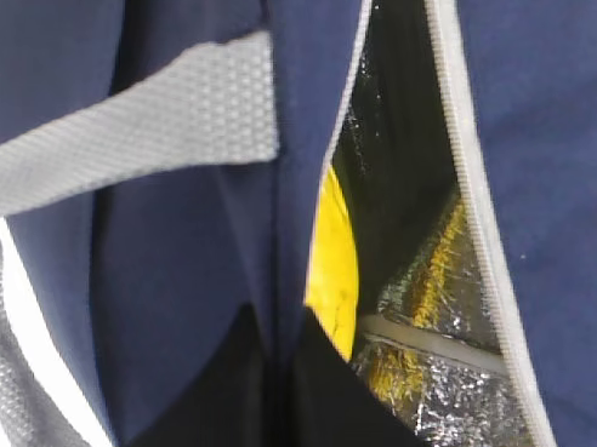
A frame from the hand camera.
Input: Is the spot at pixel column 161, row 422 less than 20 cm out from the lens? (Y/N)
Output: Y.
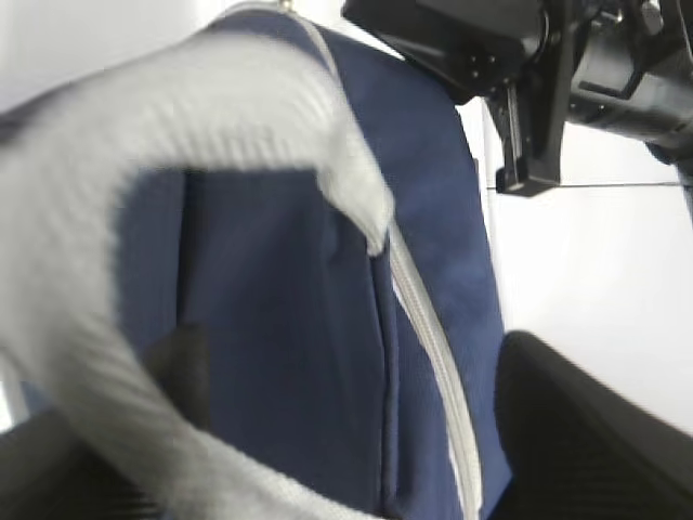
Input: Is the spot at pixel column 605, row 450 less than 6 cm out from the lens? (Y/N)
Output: N.
